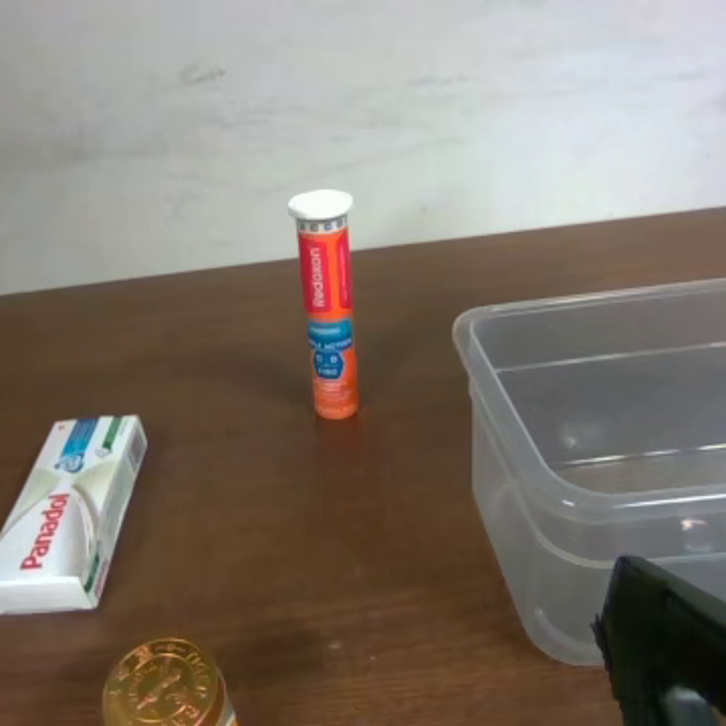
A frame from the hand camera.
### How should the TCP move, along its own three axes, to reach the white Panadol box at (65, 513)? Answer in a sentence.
Move the gripper 11.1 cm left, 13.5 cm down and 18.6 cm forward.

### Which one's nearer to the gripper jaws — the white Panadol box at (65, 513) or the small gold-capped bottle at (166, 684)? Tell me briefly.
That would be the small gold-capped bottle.

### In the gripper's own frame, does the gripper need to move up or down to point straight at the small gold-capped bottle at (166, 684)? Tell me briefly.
It's down in the gripper's frame.

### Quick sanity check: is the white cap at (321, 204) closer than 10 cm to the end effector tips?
No.

